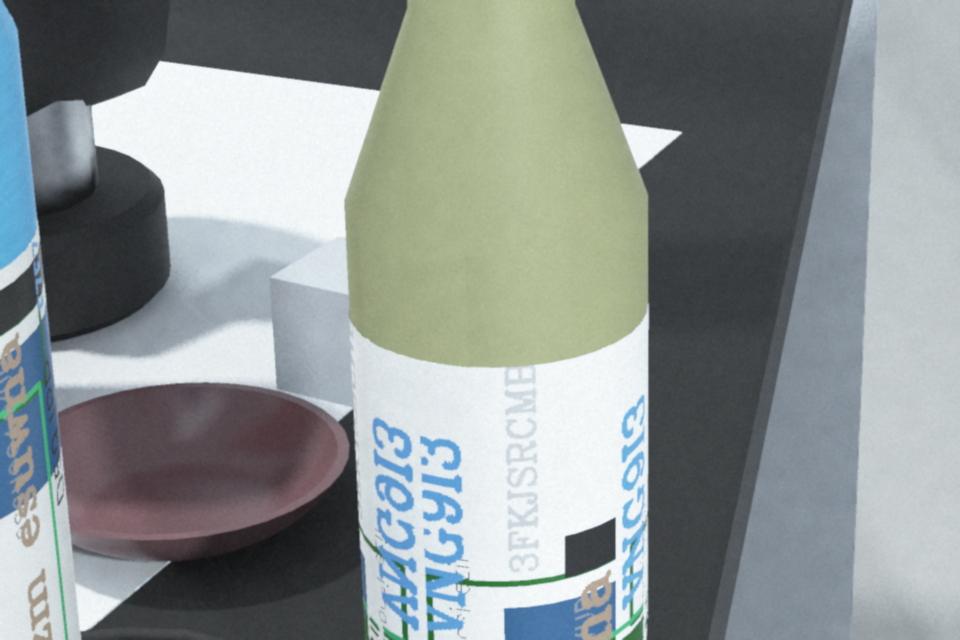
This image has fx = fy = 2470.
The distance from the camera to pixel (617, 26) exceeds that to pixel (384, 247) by 0.59 m.
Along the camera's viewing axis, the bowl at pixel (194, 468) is 0.68 m out.
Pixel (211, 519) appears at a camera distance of 0.65 m.
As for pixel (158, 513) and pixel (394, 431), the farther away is pixel (158, 513).
